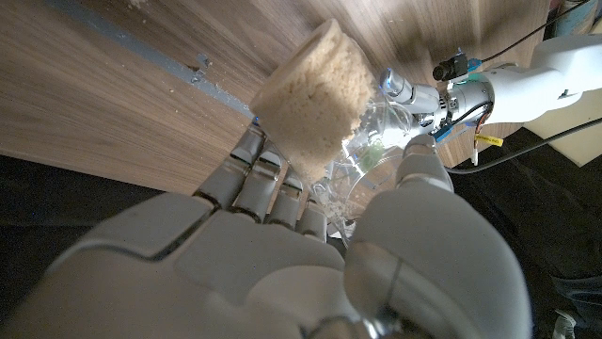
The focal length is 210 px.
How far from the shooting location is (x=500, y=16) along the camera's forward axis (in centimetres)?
36.1

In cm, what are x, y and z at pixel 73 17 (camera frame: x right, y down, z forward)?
(-24.6, -15.7, 22.3)

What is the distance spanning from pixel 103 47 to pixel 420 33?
1.472 feet

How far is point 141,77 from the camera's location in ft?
0.94

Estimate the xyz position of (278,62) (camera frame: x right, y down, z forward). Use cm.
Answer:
(-4.0, -16.1, 32.0)

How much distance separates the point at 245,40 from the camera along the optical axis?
0.28 meters

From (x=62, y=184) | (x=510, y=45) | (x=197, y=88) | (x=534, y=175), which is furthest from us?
(x=534, y=175)

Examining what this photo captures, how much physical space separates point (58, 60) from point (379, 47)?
1.414 feet

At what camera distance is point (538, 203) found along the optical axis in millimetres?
752

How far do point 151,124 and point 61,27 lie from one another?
0.445 ft

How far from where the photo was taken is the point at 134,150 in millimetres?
371

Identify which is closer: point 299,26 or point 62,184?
point 299,26

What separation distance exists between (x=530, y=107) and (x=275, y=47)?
0.37 metres

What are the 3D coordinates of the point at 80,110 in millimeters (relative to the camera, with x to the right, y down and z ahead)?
(-319, -87, 297)

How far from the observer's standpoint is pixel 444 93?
29.9cm

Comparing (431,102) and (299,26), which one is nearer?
(431,102)

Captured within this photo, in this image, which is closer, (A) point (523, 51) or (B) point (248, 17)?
(B) point (248, 17)

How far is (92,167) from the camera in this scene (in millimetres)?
375

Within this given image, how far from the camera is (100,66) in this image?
10.35 inches

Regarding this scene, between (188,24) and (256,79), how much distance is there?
0.10 metres

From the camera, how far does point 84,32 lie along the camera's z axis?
0.23m

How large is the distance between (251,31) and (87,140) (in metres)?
0.31

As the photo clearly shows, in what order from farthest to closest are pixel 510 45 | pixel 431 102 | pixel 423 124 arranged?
pixel 510 45, pixel 423 124, pixel 431 102
